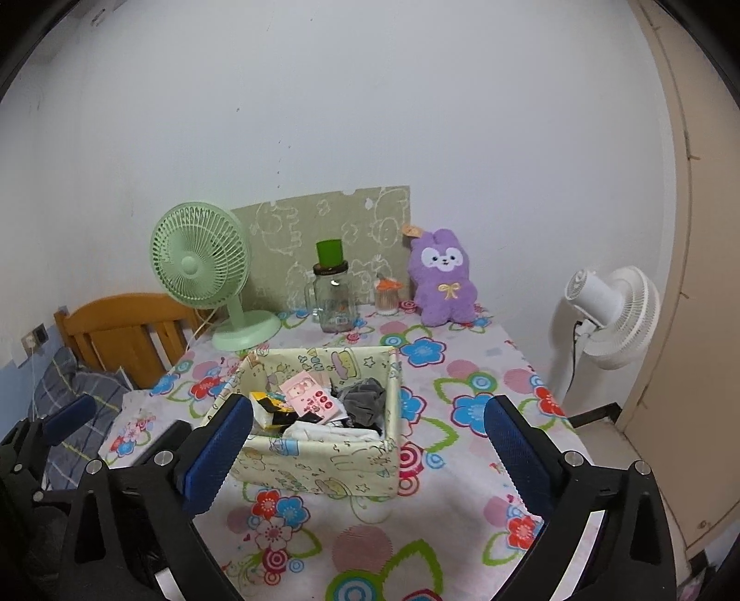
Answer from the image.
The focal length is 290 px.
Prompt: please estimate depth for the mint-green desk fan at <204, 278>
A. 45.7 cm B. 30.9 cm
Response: A

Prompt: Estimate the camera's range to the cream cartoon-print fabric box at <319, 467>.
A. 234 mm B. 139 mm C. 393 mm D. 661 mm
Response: A

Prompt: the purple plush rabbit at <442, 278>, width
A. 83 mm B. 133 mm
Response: B

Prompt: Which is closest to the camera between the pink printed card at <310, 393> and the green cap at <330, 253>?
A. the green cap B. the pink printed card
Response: B

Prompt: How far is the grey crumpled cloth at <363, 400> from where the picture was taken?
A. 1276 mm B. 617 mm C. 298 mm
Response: C

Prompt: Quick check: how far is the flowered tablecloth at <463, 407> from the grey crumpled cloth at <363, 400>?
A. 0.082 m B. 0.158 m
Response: B

